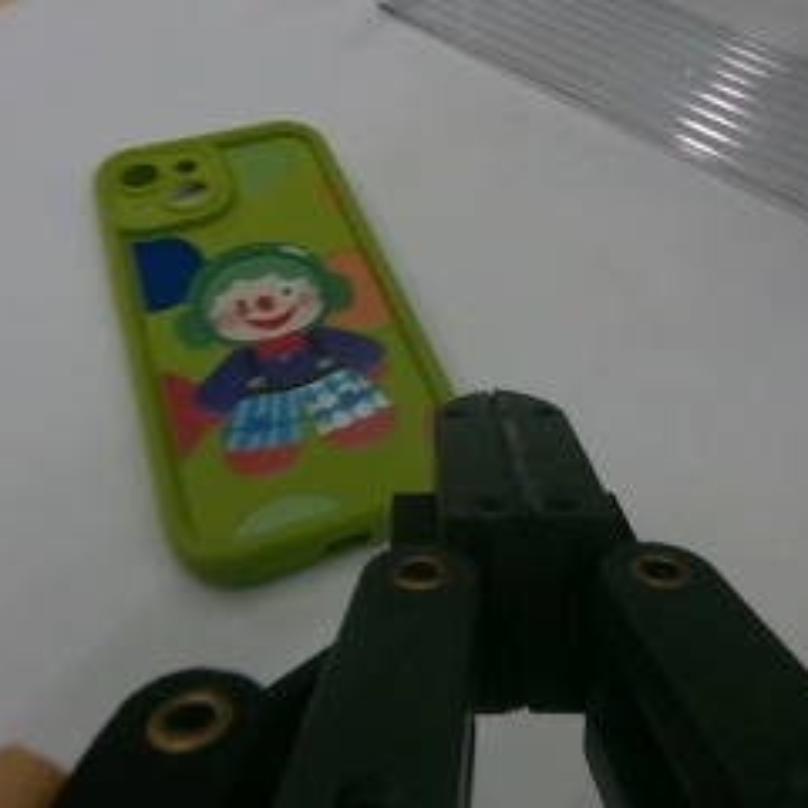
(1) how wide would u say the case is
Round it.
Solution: 0.08 m
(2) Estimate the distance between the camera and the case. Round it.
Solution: 0.20 m
